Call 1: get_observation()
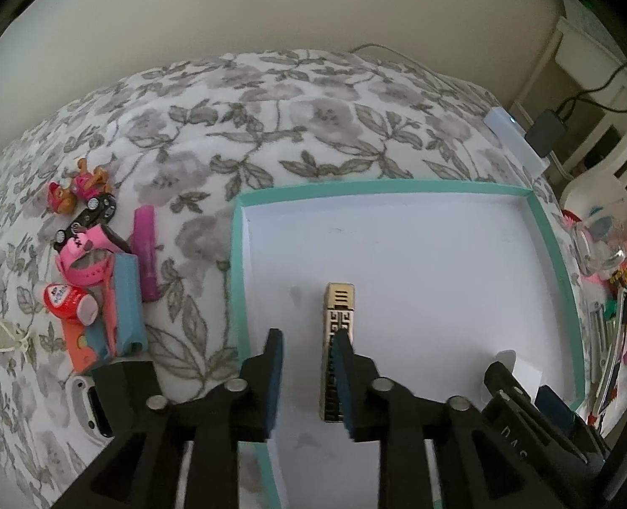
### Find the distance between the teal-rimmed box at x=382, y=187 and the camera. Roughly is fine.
176mm

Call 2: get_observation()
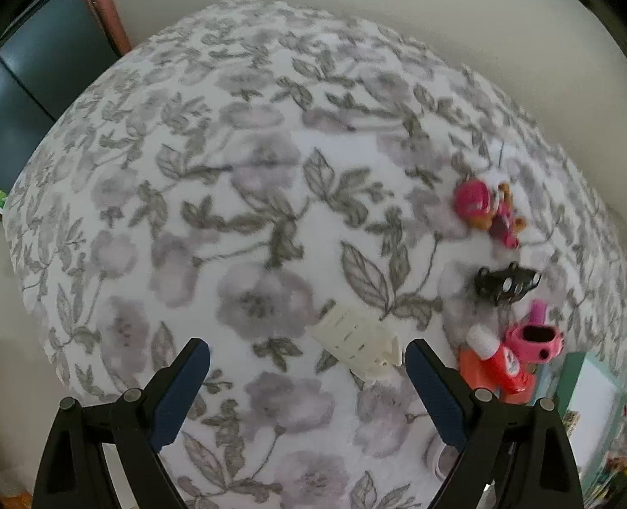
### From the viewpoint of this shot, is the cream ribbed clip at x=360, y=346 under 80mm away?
no

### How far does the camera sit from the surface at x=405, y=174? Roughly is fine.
213mm

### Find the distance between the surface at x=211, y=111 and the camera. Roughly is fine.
232mm

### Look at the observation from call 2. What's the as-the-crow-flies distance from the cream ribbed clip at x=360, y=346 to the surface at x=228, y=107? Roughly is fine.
259mm

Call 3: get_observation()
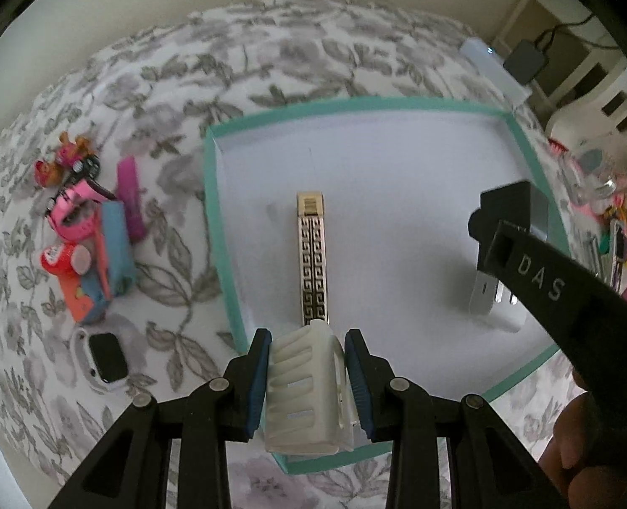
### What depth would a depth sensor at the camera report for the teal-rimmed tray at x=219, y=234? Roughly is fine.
141mm

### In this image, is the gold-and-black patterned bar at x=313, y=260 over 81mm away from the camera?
yes

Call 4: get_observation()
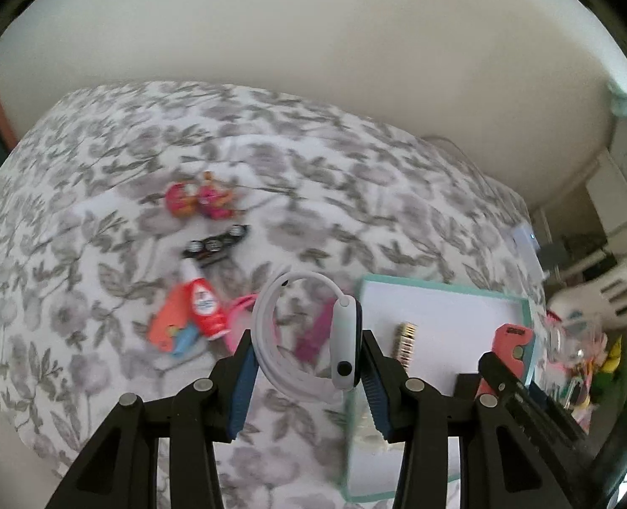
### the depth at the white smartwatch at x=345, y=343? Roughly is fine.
95mm

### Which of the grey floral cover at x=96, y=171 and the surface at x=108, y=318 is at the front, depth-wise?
the surface at x=108, y=318

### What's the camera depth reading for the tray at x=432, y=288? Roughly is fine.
271mm

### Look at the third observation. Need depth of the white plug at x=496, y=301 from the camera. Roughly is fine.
137mm

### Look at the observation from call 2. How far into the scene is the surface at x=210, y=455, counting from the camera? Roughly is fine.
144mm

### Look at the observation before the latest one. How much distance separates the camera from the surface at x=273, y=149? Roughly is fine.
178mm

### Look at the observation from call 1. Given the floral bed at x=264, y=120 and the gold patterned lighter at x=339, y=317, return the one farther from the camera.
the floral bed

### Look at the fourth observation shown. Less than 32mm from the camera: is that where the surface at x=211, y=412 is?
no

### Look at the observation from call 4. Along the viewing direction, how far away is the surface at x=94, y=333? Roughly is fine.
190mm

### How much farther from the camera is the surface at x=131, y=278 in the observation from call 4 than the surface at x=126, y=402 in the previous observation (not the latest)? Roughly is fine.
90mm

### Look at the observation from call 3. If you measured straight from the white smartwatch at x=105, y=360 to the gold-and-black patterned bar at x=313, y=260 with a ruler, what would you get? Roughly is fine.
160mm

